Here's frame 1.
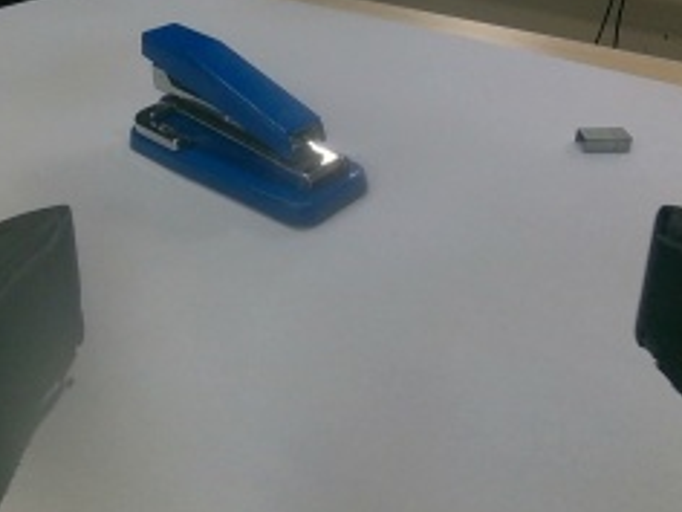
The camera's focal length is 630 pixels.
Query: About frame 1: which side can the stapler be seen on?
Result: left
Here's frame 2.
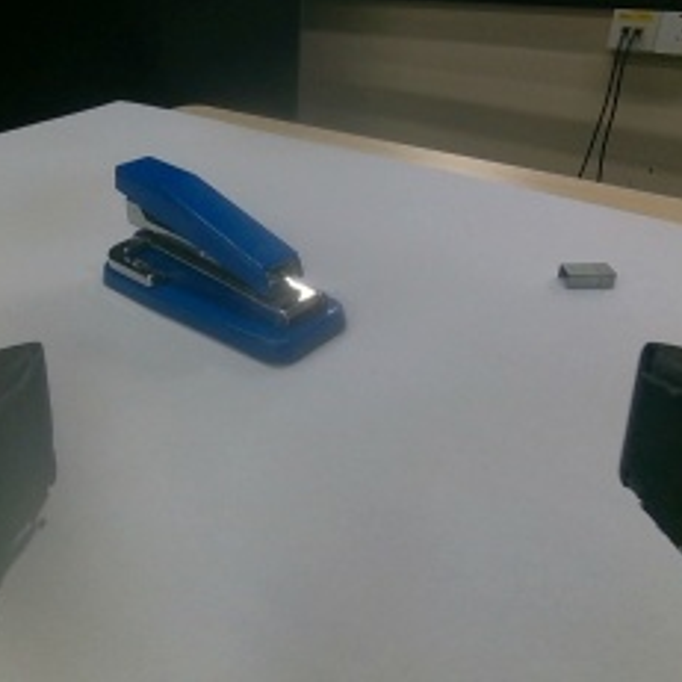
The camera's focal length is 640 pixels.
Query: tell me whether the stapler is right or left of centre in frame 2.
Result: left
